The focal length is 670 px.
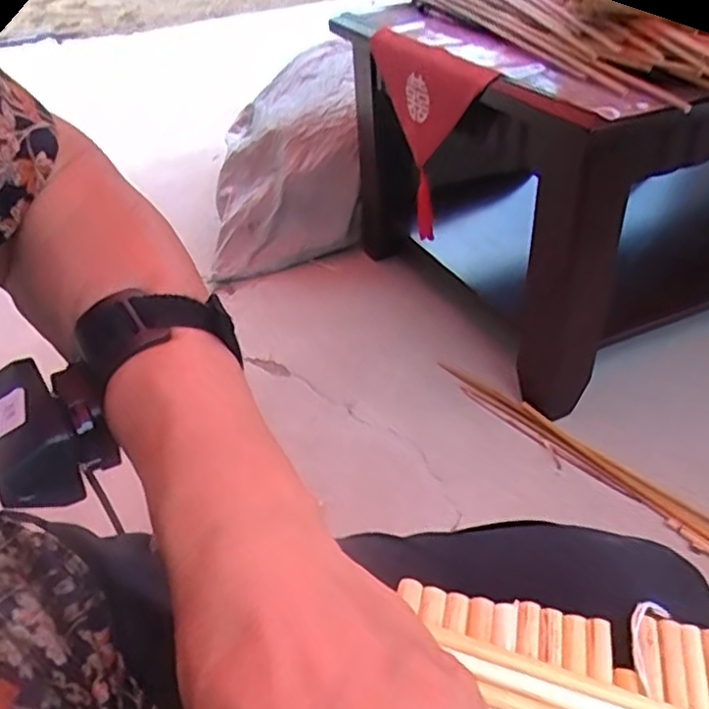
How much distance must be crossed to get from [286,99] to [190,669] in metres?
1.55

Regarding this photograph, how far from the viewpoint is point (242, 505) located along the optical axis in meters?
0.22

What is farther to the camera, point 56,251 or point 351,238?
point 351,238

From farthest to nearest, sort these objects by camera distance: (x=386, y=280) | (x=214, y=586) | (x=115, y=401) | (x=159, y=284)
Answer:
1. (x=386, y=280)
2. (x=159, y=284)
3. (x=115, y=401)
4. (x=214, y=586)

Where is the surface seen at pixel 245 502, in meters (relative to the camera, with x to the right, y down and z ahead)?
(-0.036, 0.048, 0.219)

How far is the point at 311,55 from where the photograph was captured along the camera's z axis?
1.71 metres

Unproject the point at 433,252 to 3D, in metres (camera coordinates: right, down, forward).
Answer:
(0.151, -0.195, 1.280)

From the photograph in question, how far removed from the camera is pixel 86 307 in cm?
27.6

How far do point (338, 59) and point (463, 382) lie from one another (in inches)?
35.72

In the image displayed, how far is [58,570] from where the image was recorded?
1.097ft

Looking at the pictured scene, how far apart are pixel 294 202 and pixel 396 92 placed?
18.10 inches

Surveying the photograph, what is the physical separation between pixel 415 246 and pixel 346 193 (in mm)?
197

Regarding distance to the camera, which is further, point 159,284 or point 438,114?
point 438,114

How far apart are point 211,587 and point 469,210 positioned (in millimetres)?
1088

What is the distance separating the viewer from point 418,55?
3.251ft

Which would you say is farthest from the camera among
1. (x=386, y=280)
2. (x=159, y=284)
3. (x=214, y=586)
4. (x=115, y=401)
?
(x=386, y=280)

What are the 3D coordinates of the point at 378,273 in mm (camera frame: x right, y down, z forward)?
(52, -174, 1447)

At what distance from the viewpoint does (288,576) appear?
7.88 inches

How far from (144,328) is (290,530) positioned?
0.10 meters

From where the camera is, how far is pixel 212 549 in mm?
203

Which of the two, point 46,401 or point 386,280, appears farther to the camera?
point 386,280

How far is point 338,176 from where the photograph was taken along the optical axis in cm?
137.9

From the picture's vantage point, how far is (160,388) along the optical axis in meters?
0.24
